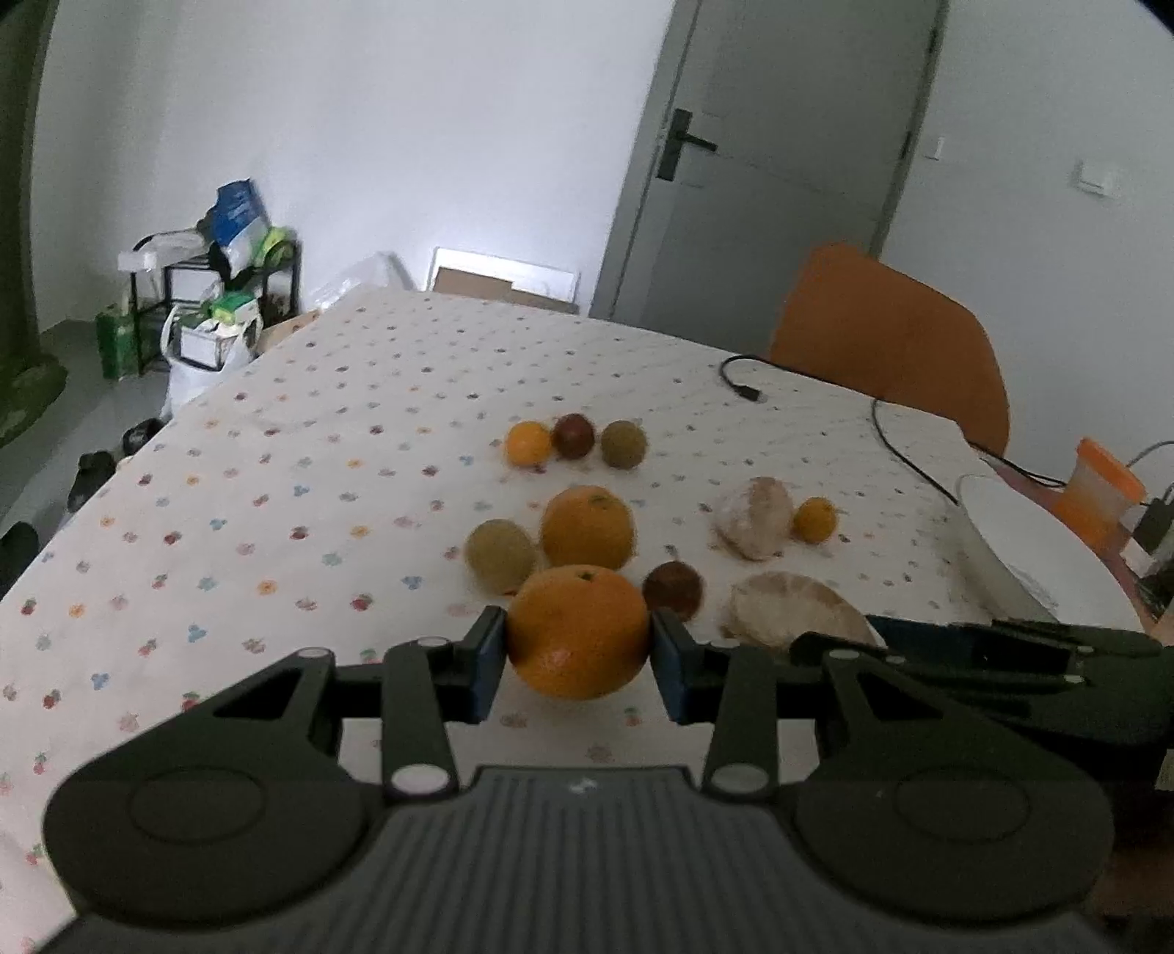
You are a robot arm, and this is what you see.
Input: How much jaw opening does the small orange near (527, 442) require in inches? A rough figure will do.
Output: The small orange near (527, 442) has a width of 1 inch.
Input: How far does the small orange near (527, 442) lie from the point of view of this shot in inches? A rough figure will do.
Output: The small orange near (527, 442) appears at a camera distance of 11 inches.
Input: Next: the white plate near (1033, 568) or the brownish-green fruit near (499, 551), which is closer to the camera?
Output: Of the white plate near (1033, 568) and the brownish-green fruit near (499, 551), nearest the camera position is the brownish-green fruit.
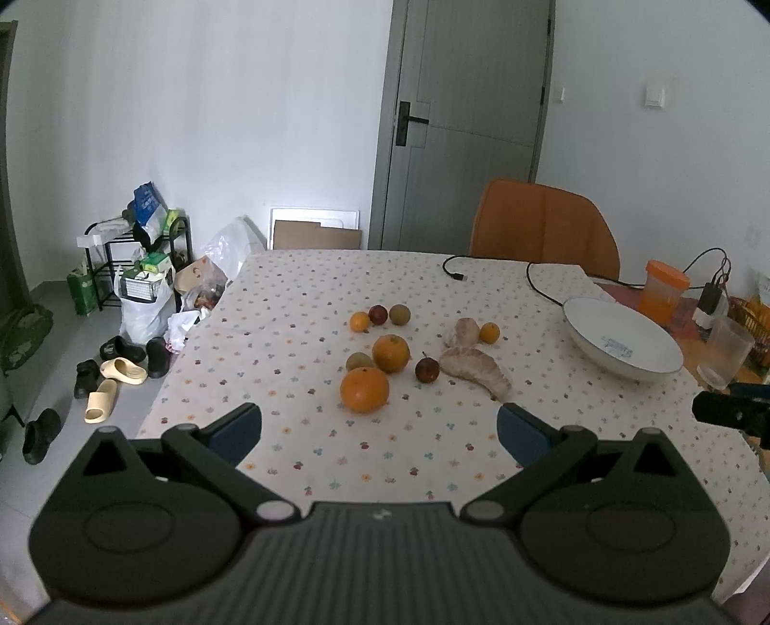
Input: How far does the white plate near (626, 343) lie from the point of view of this shot in inches? A rough figure will do.
Output: The white plate near (626, 343) appears at a camera distance of 18 inches.
Input: Next: the small orange near (365, 389) or the orange-lidded jar, which is closer to the camera?
Output: Of the small orange near (365, 389) and the orange-lidded jar, nearest the camera position is the small orange.
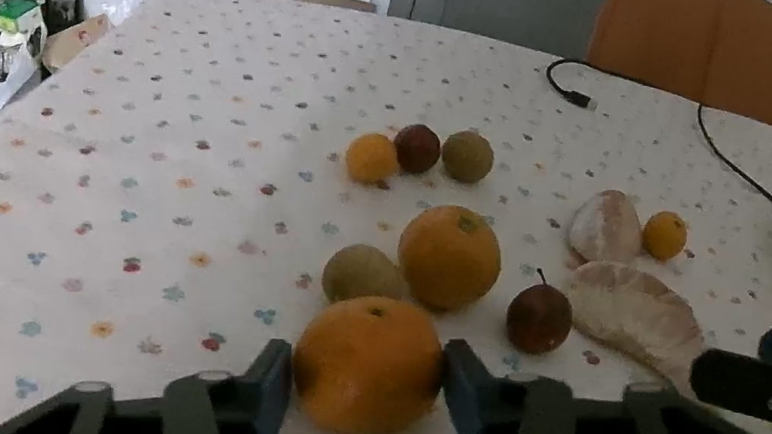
Input: How far does the small orange near (663, 235) lie from the point of view of this shot in inches? A rough figure will do.
Output: The small orange near (663, 235) appears at a camera distance of 11 inches.
Input: Next: the large orange near (370, 357) or the brownish-green fruit near (466, 153), which is closer to the camera?
Output: Of the large orange near (370, 357) and the brownish-green fruit near (466, 153), nearest the camera position is the large orange.
